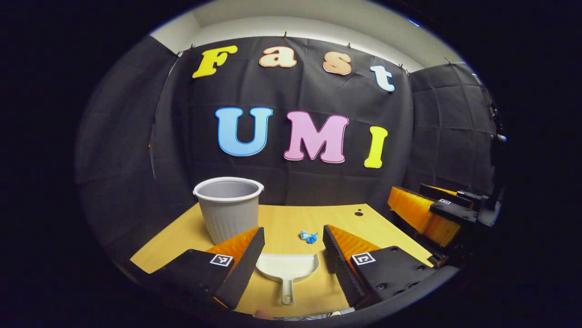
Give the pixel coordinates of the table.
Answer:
[172, 236]

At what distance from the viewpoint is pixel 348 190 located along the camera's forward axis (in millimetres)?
887

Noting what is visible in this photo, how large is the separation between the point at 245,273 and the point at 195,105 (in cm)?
100.4

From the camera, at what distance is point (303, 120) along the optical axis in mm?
766

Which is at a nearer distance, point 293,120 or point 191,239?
point 191,239

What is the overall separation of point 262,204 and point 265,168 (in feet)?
0.866

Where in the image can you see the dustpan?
[287, 267]

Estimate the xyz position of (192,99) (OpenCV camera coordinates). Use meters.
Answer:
(-0.640, -0.492, 0.692)

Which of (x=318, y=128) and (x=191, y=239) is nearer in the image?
(x=191, y=239)

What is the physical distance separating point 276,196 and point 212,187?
447 millimetres

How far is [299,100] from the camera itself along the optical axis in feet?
2.442

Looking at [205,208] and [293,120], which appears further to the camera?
[293,120]

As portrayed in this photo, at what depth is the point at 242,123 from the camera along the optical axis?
2.477ft

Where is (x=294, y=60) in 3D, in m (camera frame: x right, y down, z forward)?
(0.028, -0.746, 0.678)

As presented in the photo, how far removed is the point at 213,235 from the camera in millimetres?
393

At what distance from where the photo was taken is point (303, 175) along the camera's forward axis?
84.2 centimetres

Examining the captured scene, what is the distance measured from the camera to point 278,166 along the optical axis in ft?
2.701

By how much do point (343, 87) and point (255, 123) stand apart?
0.587m

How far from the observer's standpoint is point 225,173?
0.815 m
